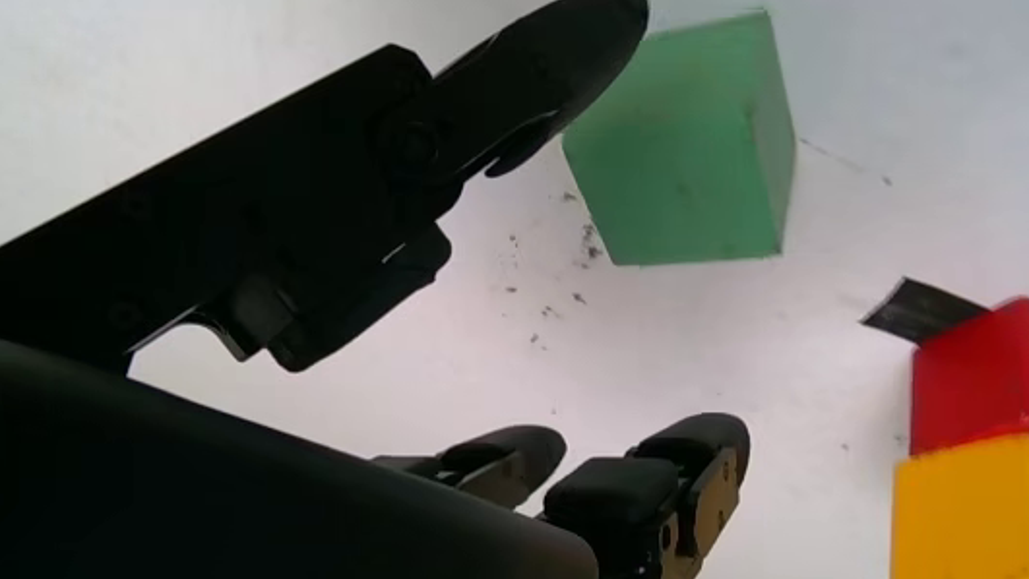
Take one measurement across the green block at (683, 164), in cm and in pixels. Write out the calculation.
Real span ≈ 6.4 cm
Edge pixels: (656, 33), (704, 260)
Span in the image = √((704 − 656)² + (260 − 33)²) = 232 px
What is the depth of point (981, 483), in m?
0.23
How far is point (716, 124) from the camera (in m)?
0.18
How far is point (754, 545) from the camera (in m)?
0.46
